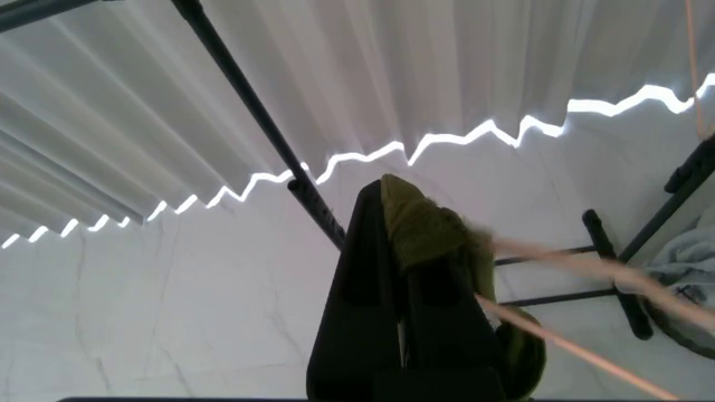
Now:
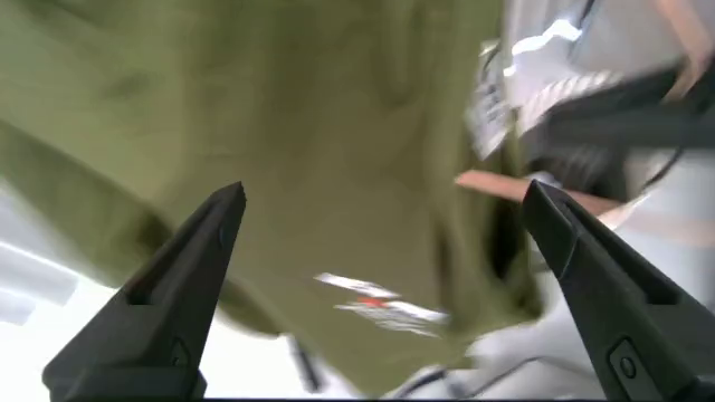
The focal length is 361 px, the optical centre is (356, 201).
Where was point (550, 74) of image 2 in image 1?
out of view
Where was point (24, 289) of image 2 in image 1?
[177, 176]
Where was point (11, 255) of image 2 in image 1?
[177, 146]
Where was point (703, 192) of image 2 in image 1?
out of view
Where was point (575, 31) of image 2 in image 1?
out of view
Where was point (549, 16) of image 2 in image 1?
out of view
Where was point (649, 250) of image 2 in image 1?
out of view
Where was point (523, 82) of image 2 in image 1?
out of view
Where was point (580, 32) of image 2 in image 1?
out of view
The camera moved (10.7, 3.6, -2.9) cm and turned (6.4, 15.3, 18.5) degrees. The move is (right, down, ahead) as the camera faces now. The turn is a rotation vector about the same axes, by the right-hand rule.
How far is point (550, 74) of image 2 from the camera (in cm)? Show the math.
Match in image 1: out of view, so can't triangulate
Estimated depth ≈ 160.0 cm
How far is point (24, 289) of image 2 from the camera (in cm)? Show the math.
Match in image 1: (177, 176)
Lens distortion: too large to triangulate
Estimated depth ≈ 131.6 cm
